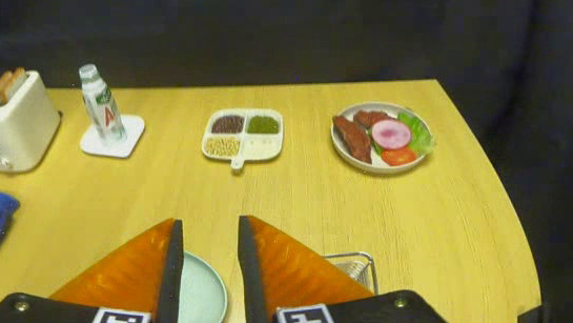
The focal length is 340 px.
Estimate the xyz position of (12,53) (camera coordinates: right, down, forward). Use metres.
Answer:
(-0.858, -0.356, 0.782)

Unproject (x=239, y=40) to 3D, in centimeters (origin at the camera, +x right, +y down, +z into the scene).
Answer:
(-10.4, -32.0, 74.8)

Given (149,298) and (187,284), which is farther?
(187,284)

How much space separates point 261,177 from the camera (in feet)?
2.10

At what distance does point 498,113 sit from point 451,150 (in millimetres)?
382

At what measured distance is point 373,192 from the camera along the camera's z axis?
1.977ft

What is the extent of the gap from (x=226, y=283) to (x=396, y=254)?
252 millimetres

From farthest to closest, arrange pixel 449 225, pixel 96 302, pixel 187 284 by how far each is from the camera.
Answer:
1. pixel 449 225
2. pixel 187 284
3. pixel 96 302

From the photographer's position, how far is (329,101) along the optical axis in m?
0.83

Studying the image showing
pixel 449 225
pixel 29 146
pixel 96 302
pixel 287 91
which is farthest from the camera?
pixel 287 91

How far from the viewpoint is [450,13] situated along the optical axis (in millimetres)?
673

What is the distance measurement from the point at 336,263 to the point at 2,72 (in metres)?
1.19

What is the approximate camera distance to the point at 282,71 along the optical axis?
0.81 metres

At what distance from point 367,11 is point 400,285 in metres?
0.62

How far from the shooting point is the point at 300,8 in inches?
26.92

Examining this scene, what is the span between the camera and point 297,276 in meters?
0.11

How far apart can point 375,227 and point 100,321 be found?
51.4 centimetres

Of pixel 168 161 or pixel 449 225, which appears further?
pixel 168 161

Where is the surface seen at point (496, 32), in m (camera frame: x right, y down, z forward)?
(0.556, -0.316, 0.698)

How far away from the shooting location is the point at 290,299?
0.10 metres

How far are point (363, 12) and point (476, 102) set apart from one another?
451 millimetres

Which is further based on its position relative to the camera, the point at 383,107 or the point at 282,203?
the point at 383,107

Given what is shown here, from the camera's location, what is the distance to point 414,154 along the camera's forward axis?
0.64 meters
